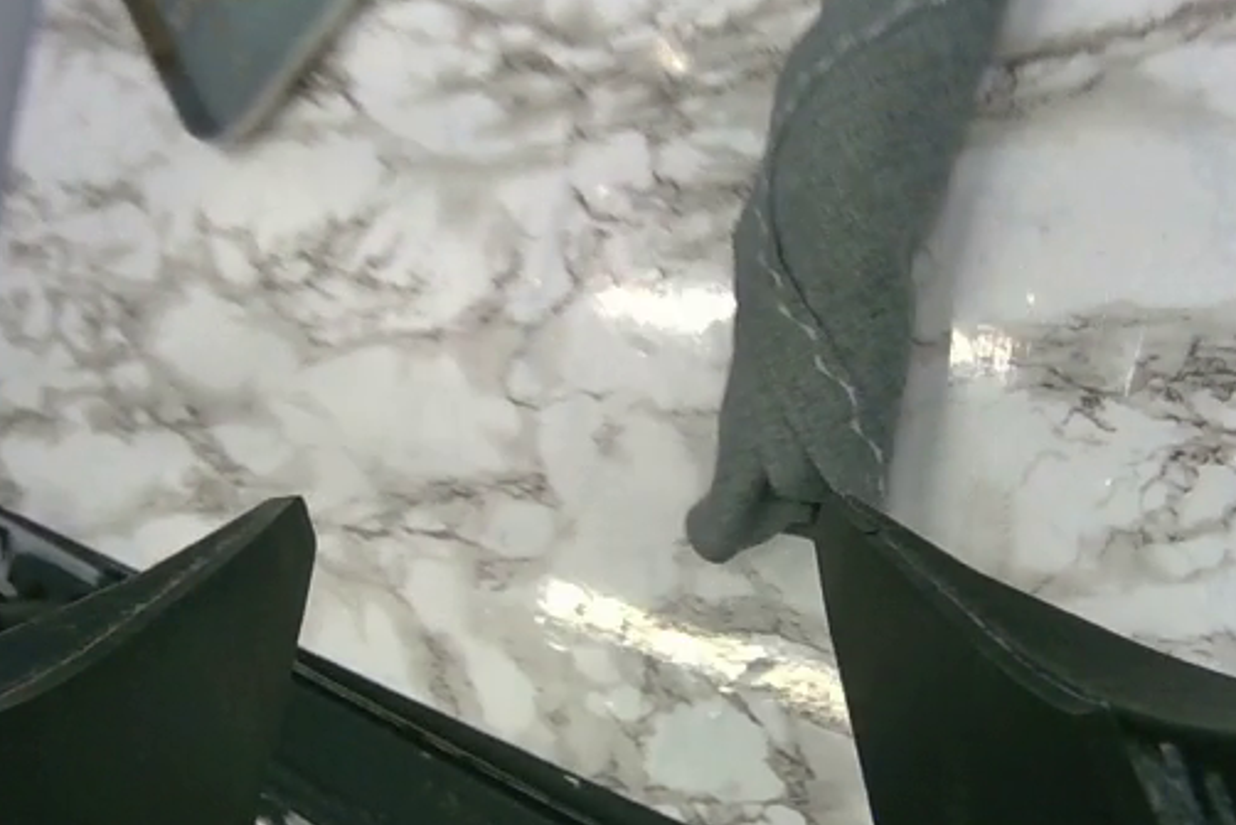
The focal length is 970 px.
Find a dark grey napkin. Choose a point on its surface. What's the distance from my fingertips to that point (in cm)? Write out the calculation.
Where the fingertips would meet: at (560, 520), depth ≈ 14.9 cm
Dark grey napkin: at (875, 97), depth ≈ 31.4 cm
Ahead = object depth - fingertip depth = 31.4 - 14.9 = 16.5 cm
Right of the fingertips ≈ 9.6 cm
Down from the fingertips ≈ -11.6 cm
Straight-line distance = sqrt(ahead^2 + right^2 + down^2) = sqrt(16.5^2 + 9.6^2 + (-11.6)^2) = 22.3 cm
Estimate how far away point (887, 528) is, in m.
0.127
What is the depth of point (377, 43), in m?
0.517
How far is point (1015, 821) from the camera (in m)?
0.080
